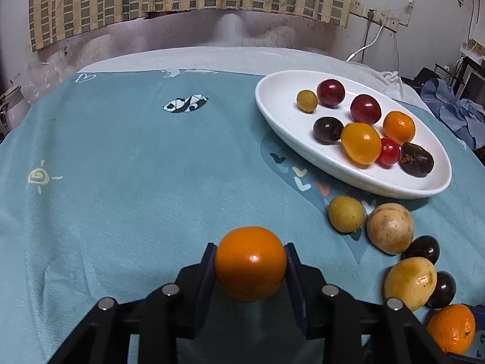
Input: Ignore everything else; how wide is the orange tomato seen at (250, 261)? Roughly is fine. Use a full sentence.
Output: To grasp the orange tomato seen at (250, 261), the gripper must open about 3 centimeters.
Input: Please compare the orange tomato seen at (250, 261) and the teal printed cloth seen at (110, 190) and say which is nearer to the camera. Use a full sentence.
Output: In the depth comparison of the orange tomato seen at (250, 261) and the teal printed cloth seen at (110, 190), the closer one is the orange tomato.
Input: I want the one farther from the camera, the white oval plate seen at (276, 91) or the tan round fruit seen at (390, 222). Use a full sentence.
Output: Between the white oval plate seen at (276, 91) and the tan round fruit seen at (390, 222), the more distant from the lens is the white oval plate.
